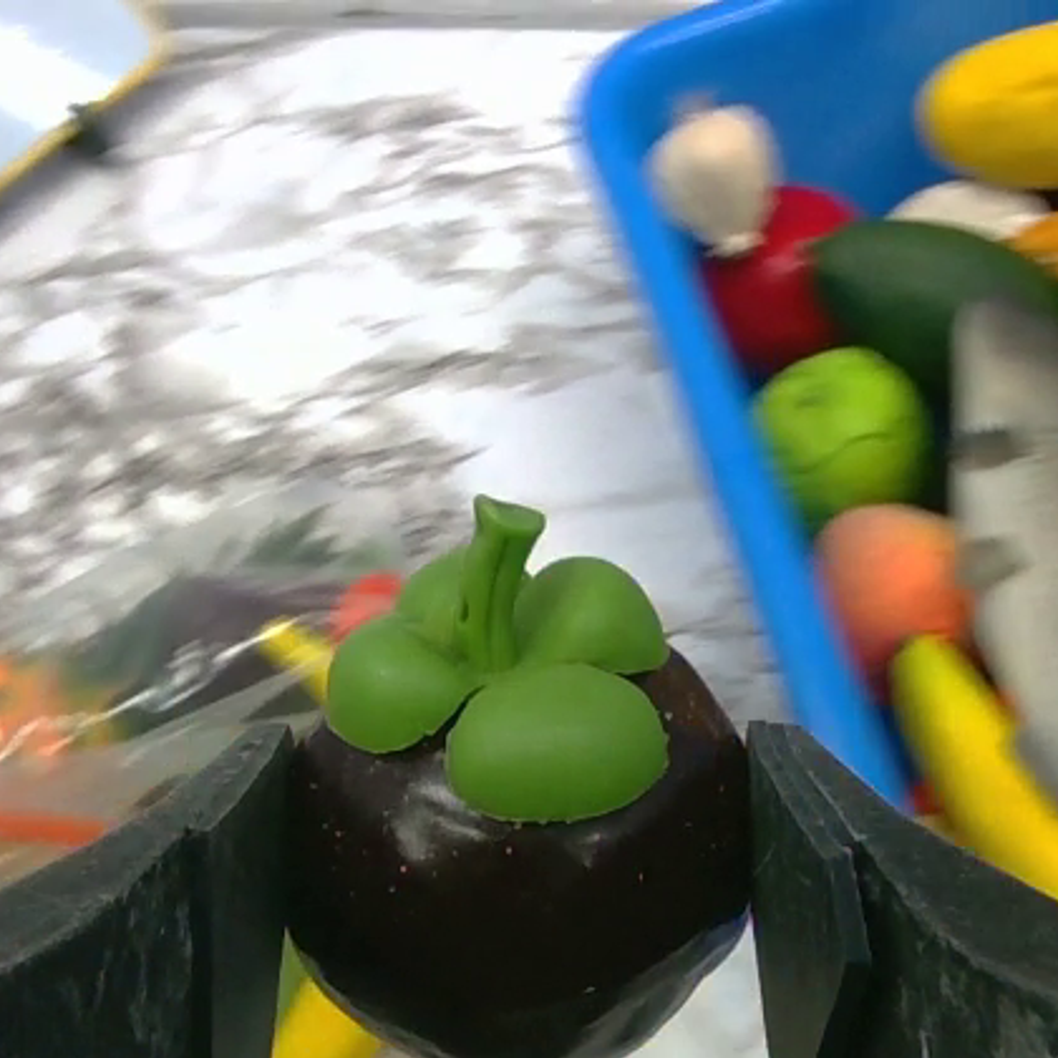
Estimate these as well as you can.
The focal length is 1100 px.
Would the green leaf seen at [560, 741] need a longer hook than the yellow banana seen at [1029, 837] to pull it in to the camera?
A) yes B) no
Answer: B
If someone pokes the left side of the yellow banana from the camera's perspective, does it slide closer or farther with respect to the green leaf?
A) closer B) farther
Answer: B
Mirror the photo across its vertical centre line. From the green leaf, which way is the yellow banana now, left or right?
A) right B) left
Answer: B
Would the camera flash's light be weaker by the time it reached the yellow banana than at the green leaf?
A) yes B) no
Answer: A
